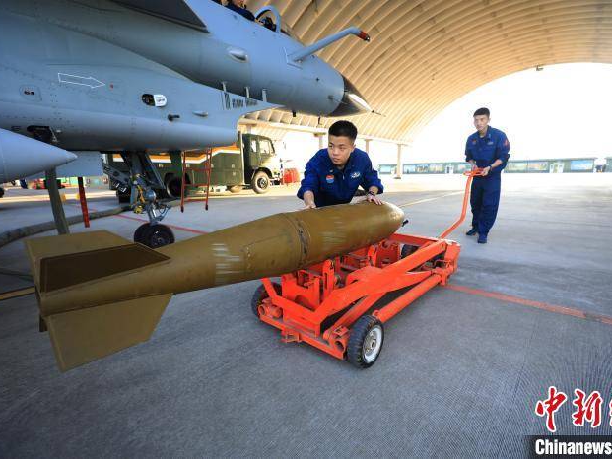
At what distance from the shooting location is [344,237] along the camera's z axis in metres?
2.22

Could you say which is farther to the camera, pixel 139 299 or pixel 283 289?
pixel 283 289

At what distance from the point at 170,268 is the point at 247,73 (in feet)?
13.6

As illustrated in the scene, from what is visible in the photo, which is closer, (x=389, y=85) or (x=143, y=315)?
(x=143, y=315)

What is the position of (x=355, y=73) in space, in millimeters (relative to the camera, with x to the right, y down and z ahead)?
(3587, -11222, 20895)

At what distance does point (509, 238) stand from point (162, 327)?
5.70 meters

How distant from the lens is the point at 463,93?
104 feet

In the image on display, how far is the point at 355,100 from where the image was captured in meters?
6.70

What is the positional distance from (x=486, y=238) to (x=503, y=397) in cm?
423

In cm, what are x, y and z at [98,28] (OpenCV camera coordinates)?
(-236, -230, 342)

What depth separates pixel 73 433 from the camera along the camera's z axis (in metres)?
1.49

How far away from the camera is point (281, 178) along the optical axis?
70.5ft

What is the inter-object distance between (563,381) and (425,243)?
5.65ft

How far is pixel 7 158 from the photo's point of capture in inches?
88.5

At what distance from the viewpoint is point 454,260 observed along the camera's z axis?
11.1 ft

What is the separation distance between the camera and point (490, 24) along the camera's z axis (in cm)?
1961

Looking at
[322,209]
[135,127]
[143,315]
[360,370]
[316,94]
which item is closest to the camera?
[143,315]

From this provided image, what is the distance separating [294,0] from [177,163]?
14.1m

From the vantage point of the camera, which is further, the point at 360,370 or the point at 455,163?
the point at 455,163

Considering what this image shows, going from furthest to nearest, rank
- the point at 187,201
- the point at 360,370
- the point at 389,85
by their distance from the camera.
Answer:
the point at 389,85, the point at 187,201, the point at 360,370

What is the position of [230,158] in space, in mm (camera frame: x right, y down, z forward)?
(-3456, -3286, 13593)

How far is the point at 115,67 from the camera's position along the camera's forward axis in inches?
138

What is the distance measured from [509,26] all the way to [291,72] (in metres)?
23.6
